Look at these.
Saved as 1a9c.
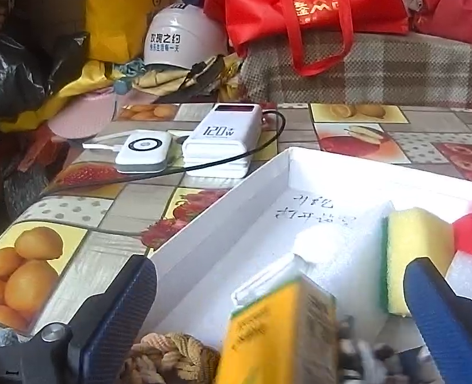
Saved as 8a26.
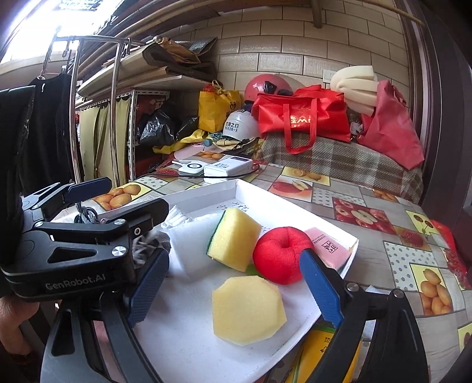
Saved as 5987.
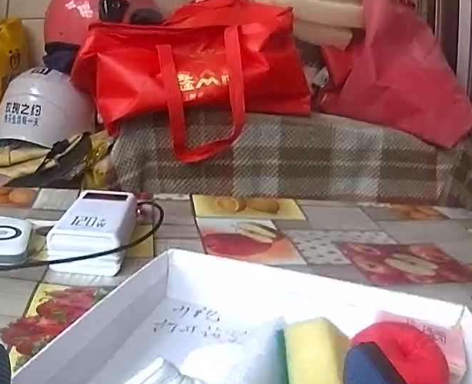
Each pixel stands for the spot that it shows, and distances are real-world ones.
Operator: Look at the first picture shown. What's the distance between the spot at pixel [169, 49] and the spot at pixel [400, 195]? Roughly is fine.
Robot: Best guess: 66 centimeters.
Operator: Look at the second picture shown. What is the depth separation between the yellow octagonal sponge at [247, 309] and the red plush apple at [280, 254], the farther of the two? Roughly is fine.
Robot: Depth difference is 5 centimeters.
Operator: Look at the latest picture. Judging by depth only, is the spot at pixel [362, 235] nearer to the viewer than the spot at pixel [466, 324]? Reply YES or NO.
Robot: NO.
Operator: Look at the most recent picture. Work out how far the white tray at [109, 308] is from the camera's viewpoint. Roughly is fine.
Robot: Roughly 26 centimeters from the viewpoint.
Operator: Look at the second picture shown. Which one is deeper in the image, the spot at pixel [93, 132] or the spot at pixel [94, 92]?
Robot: The spot at pixel [93, 132] sits farther back.
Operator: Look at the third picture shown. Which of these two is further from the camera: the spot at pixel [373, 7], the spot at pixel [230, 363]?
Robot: The more distant is the spot at pixel [373, 7].
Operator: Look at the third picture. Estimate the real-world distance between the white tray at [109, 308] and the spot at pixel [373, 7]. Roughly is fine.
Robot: Somewhere around 73 centimeters.
